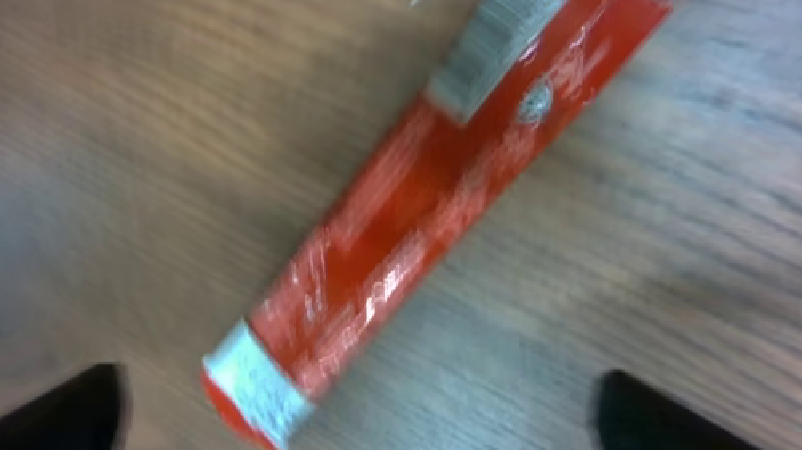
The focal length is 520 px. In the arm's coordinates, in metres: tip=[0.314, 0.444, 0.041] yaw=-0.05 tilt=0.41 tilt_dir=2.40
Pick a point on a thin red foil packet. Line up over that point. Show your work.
Thin red foil packet: pixel (566, 15)
Spot straight below the gripper: (414, 310)
Gap right in the picture: about 0.033 m
Gap up in the picture: about 0.070 m
Picture right, in the arm's axes = (cos(yaw), sin(yaw)) = (cos(-0.05), sin(-0.05)) = (0.999, -0.050)
Picture up, in the arm's axes = (-sin(yaw), cos(yaw)) = (0.050, 0.999)
Move = gap right * picture right + gap up * picture up = 0.033 * (0.999, -0.050) + 0.070 * (0.050, 0.999) = (0.036, 0.068) m
Target = tip + move = (0.314, 0.444) + (0.036, 0.068) = (0.350, 0.512) m
Distance to move = sqrt(0.036^2 + 0.068^2) = 0.077 m
Lined up before the move (within 0.02 m)? 0.077 >= 0.02, so no
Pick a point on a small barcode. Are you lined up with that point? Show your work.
Small barcode: pixel (523, 0)
Spot straight below the gripper: (414, 310)
Gap right in the picture: about 0.024 m
Gap up in the picture: about 0.073 m
Picture right, in the arm's axes = (cos(yaw), sin(yaw)) = (cos(-0.05), sin(-0.05)) = (0.999, -0.050)
Picture up, in the arm's axes = (-sin(yaw), cos(yaw)) = (0.050, 0.999)
Move = gap right * picture right + gap up * picture up = 0.024 * (0.999, -0.050) + 0.073 * (0.050, 0.999) = (0.028, 0.072) m
Target = tip + move = (0.314, 0.444) + (0.028, 0.072) = (0.342, 0.516) m
Distance to move = sqrt(0.028^2 + 0.072^2) = 0.077 m
Lined up (within 0.02 m)? 0.077 >= 0.02, so no
